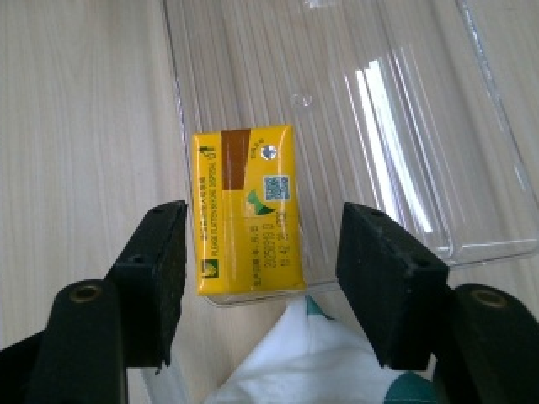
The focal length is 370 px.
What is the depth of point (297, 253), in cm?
13.3
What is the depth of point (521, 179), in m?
0.240
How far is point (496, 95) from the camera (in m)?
0.254
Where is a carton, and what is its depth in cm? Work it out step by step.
Position in the image: (250, 209)
Endpoints: (193, 219), (299, 211)
Span in pixels = √((299 − 193)² + (219 − 211)²) = 106 px
Physical span ≈ 4.0 cm
Distance = focal length × physical span / span in pixels = 370 × 4.0 / 106 = 14.0 cm
